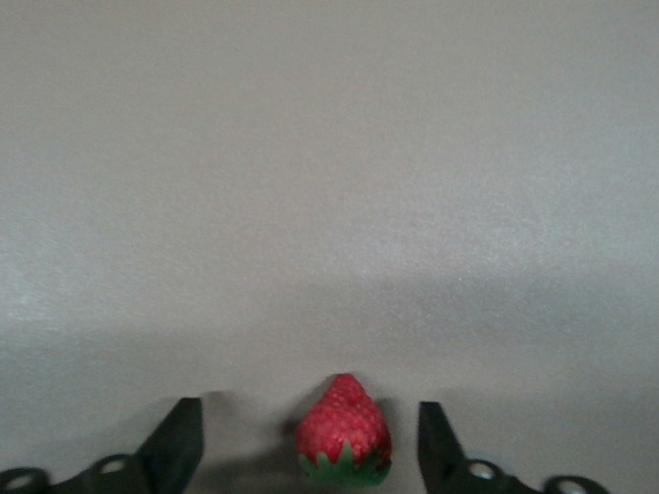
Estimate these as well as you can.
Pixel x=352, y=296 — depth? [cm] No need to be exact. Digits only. 17
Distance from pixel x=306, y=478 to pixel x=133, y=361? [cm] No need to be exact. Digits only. 7
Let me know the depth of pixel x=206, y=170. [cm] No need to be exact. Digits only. 17
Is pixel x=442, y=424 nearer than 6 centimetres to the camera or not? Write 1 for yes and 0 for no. 0
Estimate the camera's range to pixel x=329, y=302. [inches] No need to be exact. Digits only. 7
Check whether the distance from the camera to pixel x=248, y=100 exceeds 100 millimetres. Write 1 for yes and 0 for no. 1
